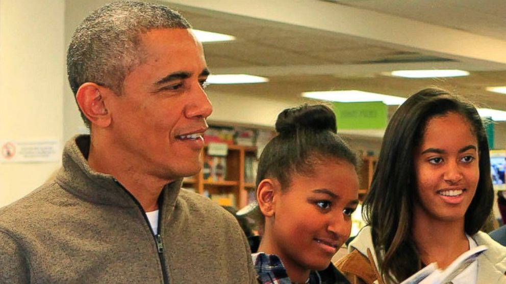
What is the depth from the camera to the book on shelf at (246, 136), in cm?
1268.0
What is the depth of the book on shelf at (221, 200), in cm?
1224.2
